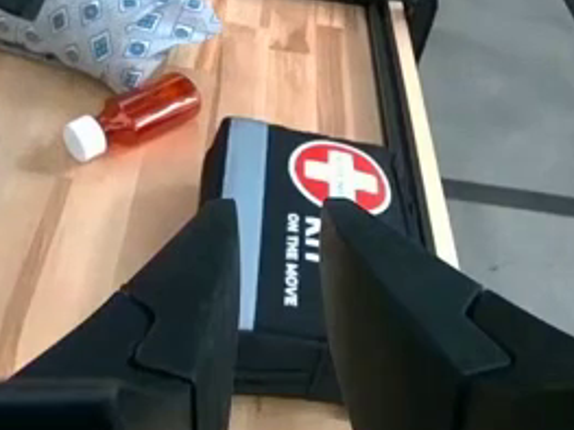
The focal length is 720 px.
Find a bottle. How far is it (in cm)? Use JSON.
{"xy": [140, 112], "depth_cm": 52.4}
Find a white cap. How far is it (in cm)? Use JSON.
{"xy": [84, 134], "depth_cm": 49.5}
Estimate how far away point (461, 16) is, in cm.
249.9
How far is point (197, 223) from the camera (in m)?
0.10
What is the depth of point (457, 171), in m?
1.87
